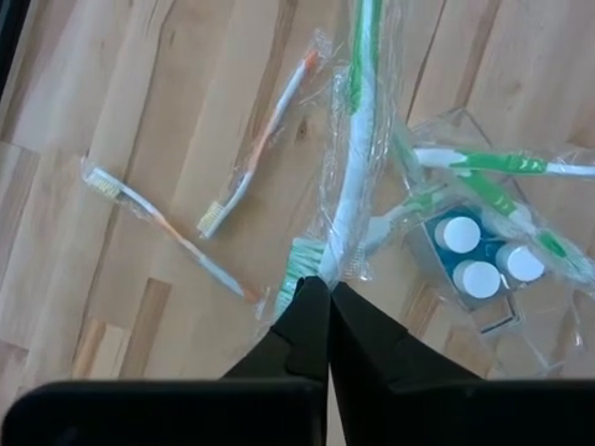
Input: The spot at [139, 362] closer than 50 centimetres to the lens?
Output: yes
